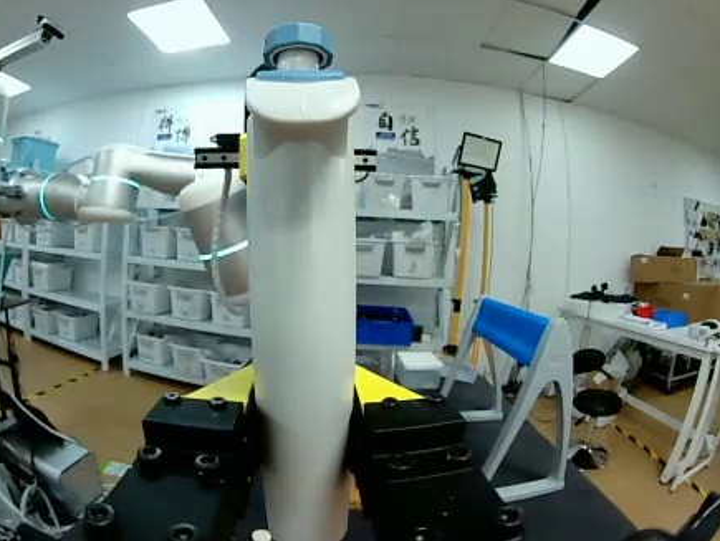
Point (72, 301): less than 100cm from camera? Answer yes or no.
No
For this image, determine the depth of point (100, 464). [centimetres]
112.7cm or so.
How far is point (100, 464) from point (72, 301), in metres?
Around 1.740m.
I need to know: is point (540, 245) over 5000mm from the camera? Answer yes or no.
No
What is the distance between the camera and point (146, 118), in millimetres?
2650mm, roughly.
